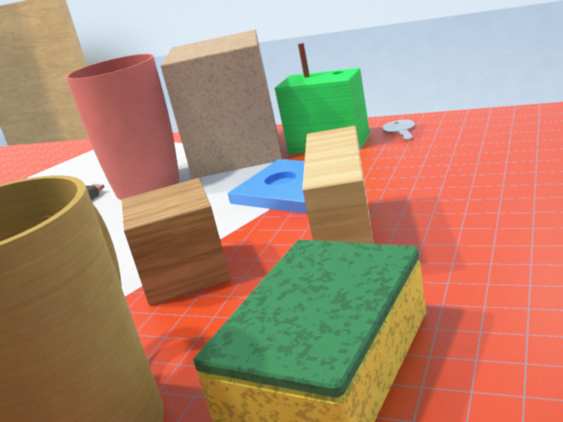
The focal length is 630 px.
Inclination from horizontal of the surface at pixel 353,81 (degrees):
89
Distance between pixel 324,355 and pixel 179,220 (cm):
14.5
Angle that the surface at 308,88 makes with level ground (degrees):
89
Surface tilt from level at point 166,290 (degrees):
90
